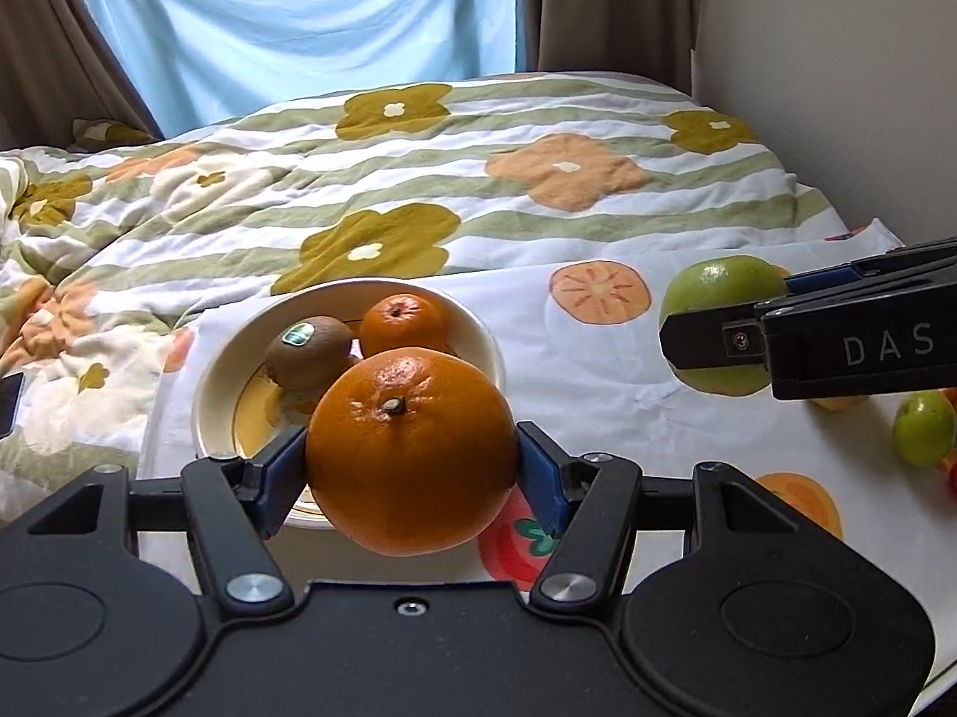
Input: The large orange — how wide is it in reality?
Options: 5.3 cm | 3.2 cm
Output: 5.3 cm
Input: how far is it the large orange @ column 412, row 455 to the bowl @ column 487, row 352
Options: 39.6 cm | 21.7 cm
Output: 21.7 cm
